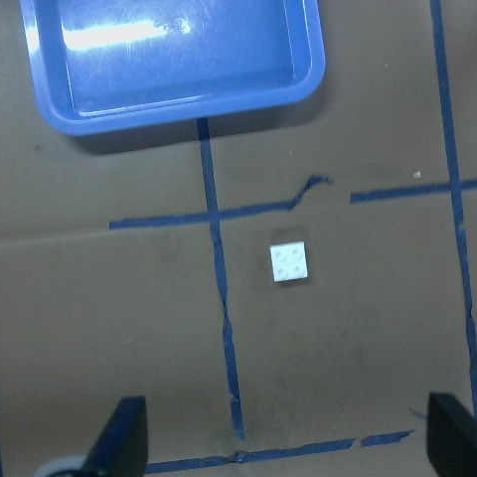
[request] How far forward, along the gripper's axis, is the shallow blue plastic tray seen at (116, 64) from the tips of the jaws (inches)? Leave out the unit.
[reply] 12.0
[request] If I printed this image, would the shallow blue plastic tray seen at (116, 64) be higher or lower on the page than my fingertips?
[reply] Higher
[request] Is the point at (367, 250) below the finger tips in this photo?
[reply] No
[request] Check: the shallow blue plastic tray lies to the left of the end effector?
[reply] Yes
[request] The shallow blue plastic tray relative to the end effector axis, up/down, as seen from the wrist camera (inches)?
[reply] 7.9 up
